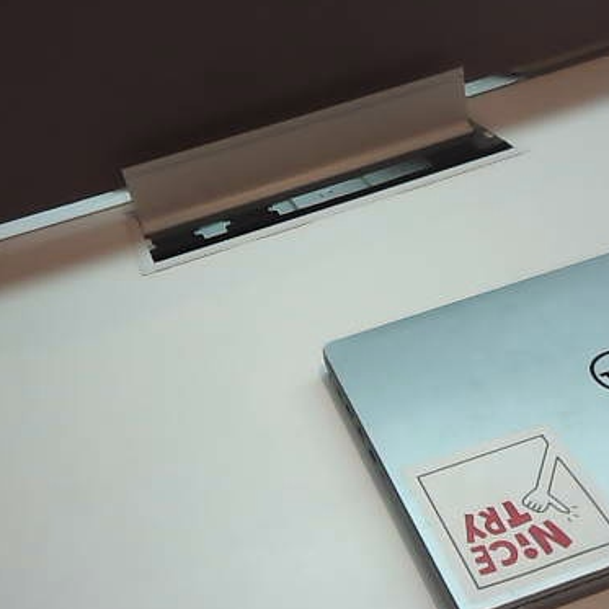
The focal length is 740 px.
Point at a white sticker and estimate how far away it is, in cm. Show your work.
Pixel: (520, 513)
Edge pixels: (449, 538), (587, 482)
Size in pixels = √((587 - 449)² + (538 - 482)²) = 149 px
True size ≈ 8.1 cm
Depth = focal length · true size / size in pixels = 740 · 8.1 / 149 = 40.2 cm
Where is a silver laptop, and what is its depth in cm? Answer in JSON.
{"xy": [582, 425], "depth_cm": 42.6}
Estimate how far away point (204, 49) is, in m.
0.70
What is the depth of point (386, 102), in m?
0.77
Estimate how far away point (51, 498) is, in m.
0.48
